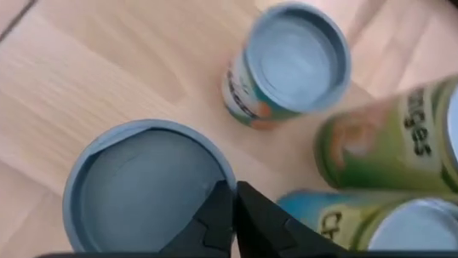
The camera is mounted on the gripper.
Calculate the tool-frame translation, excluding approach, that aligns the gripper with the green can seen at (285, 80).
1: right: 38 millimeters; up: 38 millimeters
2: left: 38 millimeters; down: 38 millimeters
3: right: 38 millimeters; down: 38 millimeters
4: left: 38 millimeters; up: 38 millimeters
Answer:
1
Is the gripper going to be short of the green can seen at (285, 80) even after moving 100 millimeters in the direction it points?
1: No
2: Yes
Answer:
1
